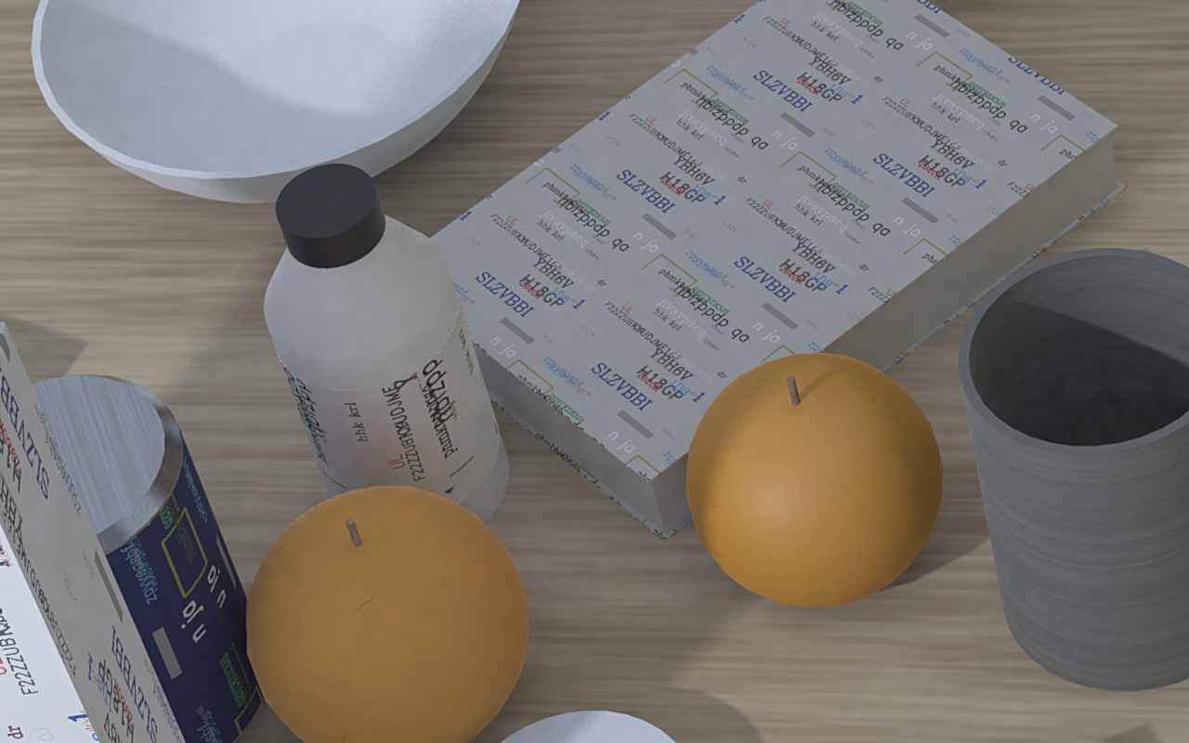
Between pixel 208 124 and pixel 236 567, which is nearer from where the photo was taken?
pixel 236 567

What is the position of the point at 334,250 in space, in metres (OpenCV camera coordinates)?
(-0.075, -0.035, 1.225)

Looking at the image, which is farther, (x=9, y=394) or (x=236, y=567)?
(x=236, y=567)

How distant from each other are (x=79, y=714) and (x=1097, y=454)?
0.287 metres

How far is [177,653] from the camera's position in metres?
1.225

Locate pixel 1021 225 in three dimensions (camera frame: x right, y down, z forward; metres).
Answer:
(0.134, -0.046, 1.328)

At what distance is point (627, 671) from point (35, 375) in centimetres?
24.8

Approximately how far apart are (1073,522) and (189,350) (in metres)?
0.344

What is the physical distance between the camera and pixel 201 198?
1.430m

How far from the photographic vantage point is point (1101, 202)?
4.424ft

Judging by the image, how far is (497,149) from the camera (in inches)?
55.84

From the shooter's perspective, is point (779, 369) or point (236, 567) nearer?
point (779, 369)

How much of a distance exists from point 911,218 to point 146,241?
0.268m

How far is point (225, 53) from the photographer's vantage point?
1469 millimetres

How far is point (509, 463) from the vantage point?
4.340 feet

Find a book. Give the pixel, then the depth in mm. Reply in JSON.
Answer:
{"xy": [764, 226], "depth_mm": 1331}

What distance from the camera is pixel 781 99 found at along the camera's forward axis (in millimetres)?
1367

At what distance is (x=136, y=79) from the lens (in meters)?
1.451
